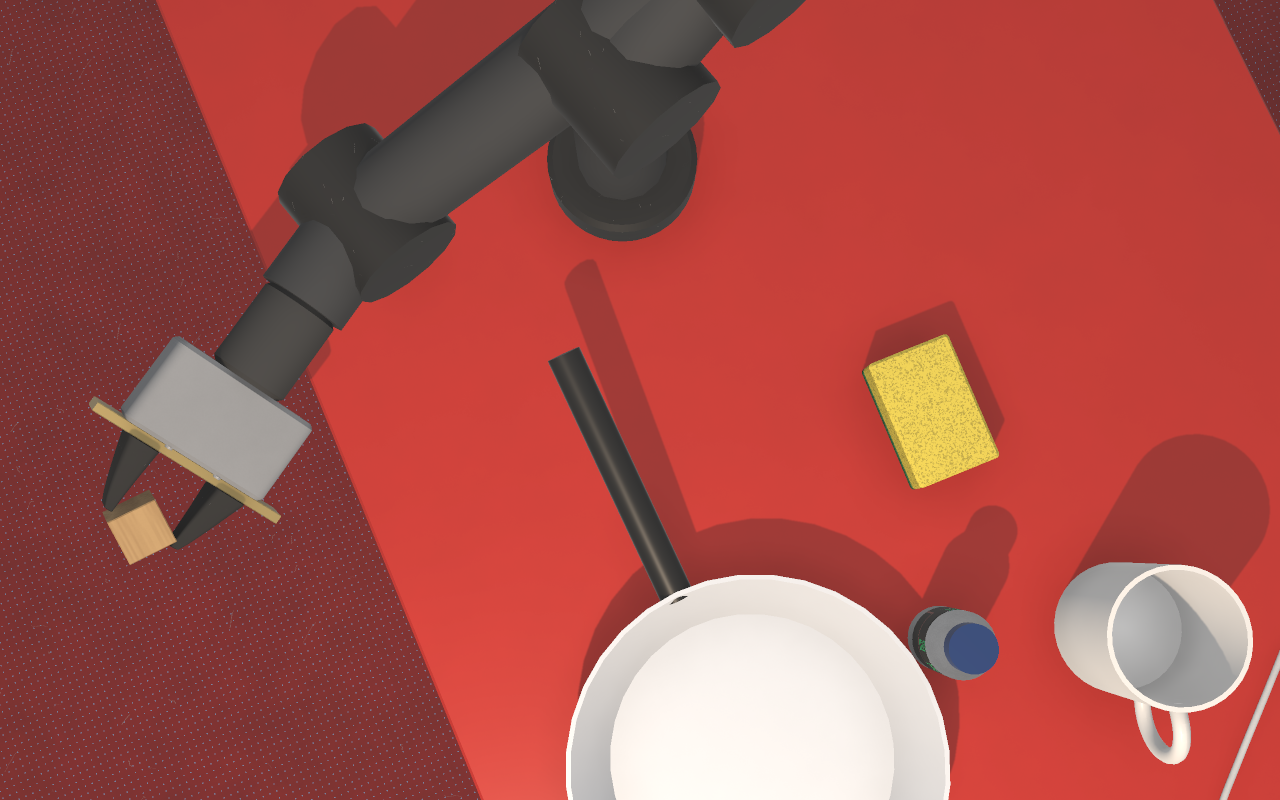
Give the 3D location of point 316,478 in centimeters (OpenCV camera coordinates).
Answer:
(-38.5, 9.3, 156.5)

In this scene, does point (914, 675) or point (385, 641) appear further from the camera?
point (385, 641)

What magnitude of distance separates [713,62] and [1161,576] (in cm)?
45.7

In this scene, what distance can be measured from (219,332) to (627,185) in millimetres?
900

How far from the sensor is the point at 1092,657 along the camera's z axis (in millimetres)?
807

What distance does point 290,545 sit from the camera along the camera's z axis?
155.6 centimetres

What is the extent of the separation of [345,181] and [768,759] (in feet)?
1.495

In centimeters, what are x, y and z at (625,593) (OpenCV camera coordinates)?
(-1.0, 12.9, 87.6)

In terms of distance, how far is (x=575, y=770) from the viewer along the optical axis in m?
0.824

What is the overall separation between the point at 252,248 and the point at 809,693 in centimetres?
100.6

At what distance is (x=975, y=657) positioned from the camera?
78.3cm

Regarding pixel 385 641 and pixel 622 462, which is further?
pixel 385 641

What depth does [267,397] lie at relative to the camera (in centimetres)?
80.5

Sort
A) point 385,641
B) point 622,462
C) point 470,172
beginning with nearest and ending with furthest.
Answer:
point 470,172, point 622,462, point 385,641

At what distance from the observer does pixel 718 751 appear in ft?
2.824

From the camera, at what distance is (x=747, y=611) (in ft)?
2.844

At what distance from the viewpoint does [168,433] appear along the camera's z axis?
780 mm
